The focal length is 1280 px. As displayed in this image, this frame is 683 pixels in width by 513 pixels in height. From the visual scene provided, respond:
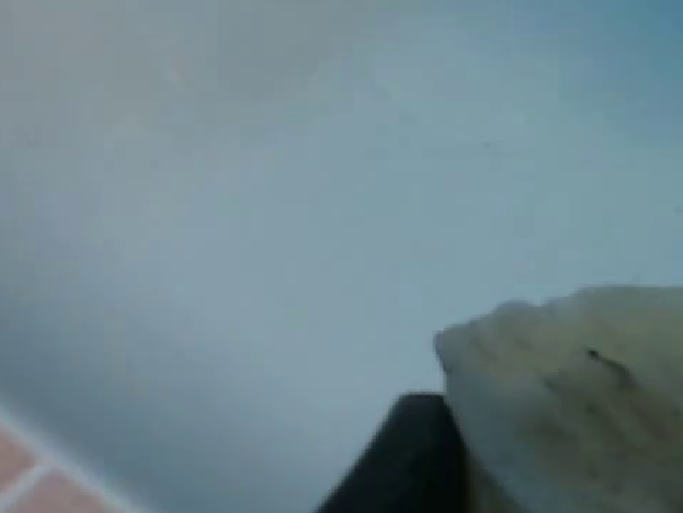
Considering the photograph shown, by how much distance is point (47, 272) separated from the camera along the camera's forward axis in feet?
0.589

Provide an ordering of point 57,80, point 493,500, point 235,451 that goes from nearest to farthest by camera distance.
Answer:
point 493,500, point 57,80, point 235,451

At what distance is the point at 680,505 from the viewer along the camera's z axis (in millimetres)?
110

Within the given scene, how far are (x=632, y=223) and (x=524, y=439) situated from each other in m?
0.081

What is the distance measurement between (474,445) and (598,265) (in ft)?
0.269

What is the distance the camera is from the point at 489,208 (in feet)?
0.593

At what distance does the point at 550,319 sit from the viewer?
11.7cm

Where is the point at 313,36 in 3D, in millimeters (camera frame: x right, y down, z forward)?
(-4, -29, 170)

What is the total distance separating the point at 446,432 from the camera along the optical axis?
0.351 feet

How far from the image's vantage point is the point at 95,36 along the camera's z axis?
0.550 ft

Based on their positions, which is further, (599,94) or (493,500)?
(599,94)

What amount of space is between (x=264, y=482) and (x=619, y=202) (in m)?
0.066

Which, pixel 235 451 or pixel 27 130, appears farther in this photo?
pixel 235 451

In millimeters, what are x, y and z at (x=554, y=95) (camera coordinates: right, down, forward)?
(29, -22, 175)

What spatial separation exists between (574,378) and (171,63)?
0.080 m

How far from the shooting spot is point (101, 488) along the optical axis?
0.654 feet

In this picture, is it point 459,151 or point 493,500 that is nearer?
point 493,500

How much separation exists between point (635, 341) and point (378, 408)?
8.2 centimetres

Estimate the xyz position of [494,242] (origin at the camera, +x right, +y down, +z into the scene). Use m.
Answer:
(0.022, -0.002, 0.183)

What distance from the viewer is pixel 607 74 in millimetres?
175

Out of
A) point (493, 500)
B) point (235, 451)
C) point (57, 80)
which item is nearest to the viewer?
point (493, 500)

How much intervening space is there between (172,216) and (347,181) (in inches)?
0.92

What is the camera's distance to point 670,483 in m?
0.110
